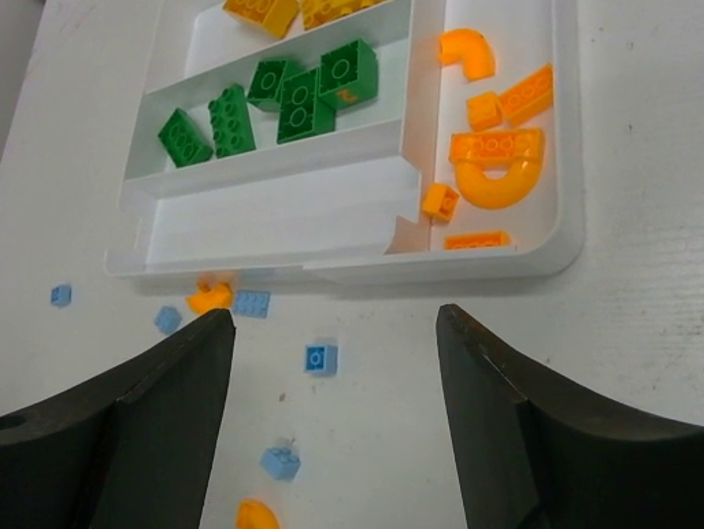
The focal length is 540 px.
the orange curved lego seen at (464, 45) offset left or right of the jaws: right: 0.07 m
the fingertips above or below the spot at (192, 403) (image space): above
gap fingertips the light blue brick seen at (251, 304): 0.22 m
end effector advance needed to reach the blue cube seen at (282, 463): 0.02 m
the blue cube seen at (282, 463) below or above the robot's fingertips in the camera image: below
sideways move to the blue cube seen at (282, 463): left: 0.03 m
